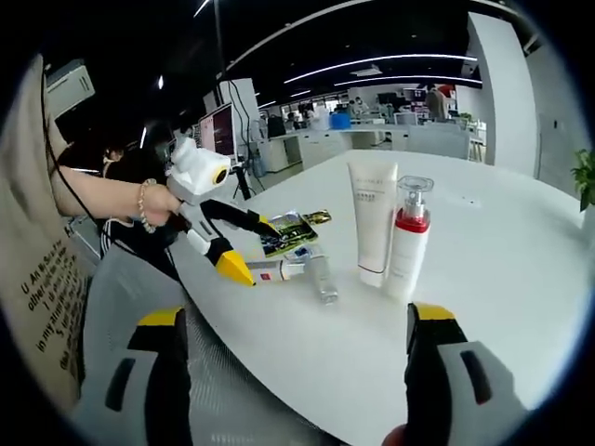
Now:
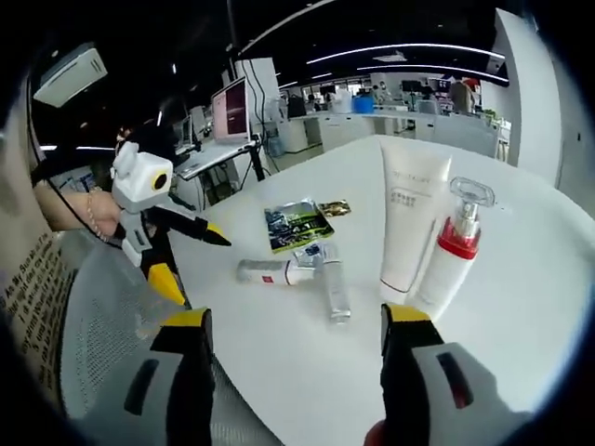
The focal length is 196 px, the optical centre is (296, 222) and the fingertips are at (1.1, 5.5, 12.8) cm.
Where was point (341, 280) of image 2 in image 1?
[327, 270]
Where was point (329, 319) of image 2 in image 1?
[320, 301]
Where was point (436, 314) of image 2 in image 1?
[409, 286]
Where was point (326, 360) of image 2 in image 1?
[321, 334]
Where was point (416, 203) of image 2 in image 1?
[375, 199]
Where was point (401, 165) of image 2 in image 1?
[361, 173]
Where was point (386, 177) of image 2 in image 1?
[352, 183]
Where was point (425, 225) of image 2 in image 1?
[384, 214]
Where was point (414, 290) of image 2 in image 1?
[387, 269]
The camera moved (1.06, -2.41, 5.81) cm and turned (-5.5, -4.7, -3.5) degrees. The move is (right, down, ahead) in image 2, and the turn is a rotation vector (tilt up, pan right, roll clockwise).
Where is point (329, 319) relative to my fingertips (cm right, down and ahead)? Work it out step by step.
In image 1: (320, 301)
Lens distortion: small
Corrected for the turn = (320, 301) rotated by (5.5, 4.7, 3.5) degrees = (331, 282)
Shift in y = 282 − 319 = -37 px
Pixels from centre = 282 − 222 = 60 px
Depth = (focal length × move down − pixels from centre × move ahead) ÷ shift = (196 × (-2.41) − 60 × 5.81) ÷ (-37) = (-472.36 − 348.6) ÷ (-37) = -820.96 ÷ (-37) = 22.2 cm
Right of the camera ≈ 4.2 cm
Down from the camera ≈ 12.2 cm
From the fingertips = (right, down, depth) − fingertips = (4.2, 12.2, 22.2) − (1.1, 5.5, 12.8) = (3.1, 6.7, 9.4) cm
Between the fingers? no
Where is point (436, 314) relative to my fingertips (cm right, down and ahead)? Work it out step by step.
In image 1: (409, 286)
Lens distortion: too large to triangulate
Estimated depth ≈ 14.8 cm
Right of the camera ≈ 14.6 cm
Down from the camera ≈ 9.7 cm
From the fingertips = (right, down, depth) − fingertips = (14.6, 9.7, 14.8) − (1.1, 5.5, 12.8) = (13.5, 4.2, 2.0) cm
Between the fingers? no
